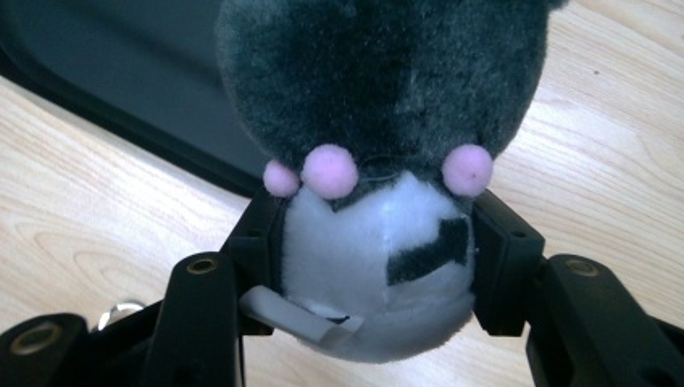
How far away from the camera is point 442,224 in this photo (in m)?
0.078

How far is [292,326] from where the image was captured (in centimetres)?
7.0

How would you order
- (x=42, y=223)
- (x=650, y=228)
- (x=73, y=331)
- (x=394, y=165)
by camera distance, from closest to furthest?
1. (x=73, y=331)
2. (x=394, y=165)
3. (x=650, y=228)
4. (x=42, y=223)

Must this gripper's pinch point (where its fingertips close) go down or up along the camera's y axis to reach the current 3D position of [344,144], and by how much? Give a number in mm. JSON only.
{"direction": "up", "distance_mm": 17}

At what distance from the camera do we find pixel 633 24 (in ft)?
0.676

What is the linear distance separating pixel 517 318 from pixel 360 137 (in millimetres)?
54

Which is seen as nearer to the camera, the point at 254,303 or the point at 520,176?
the point at 254,303

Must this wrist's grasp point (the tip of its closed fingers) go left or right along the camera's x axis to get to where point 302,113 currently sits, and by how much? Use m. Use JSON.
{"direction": "left", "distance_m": 0.017}

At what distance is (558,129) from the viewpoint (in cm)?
21.1

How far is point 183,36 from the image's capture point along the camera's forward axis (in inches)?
8.59

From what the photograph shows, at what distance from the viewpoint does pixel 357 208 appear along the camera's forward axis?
0.076m

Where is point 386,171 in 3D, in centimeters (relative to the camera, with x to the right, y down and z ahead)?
(1.0, -0.5, 7.5)

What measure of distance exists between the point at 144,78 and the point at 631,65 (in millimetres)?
298

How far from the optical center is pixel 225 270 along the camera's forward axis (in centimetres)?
7.0

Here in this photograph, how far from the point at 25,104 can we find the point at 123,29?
0.084 m

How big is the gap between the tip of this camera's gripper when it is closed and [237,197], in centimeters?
13.3

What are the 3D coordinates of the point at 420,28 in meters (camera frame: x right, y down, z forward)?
(0.015, -0.031, 0.065)

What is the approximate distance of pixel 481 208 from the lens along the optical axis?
87mm

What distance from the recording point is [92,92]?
0.225 metres

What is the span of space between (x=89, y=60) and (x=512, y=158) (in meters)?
0.274

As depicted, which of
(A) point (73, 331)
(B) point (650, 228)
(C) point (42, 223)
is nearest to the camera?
(A) point (73, 331)

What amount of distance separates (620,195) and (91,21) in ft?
1.136

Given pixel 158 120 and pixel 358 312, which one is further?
pixel 158 120

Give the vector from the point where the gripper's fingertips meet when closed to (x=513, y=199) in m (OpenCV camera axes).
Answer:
(0.096, -0.003, 0.101)

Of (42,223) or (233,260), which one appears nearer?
(233,260)

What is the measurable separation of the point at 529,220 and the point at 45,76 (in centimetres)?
32.1

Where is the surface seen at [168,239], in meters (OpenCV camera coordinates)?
(-0.112, 0.030, 0.227)
